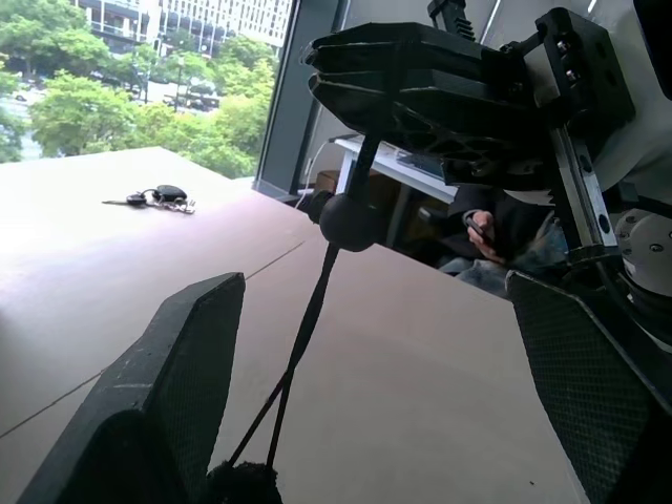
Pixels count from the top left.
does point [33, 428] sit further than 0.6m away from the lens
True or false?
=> false
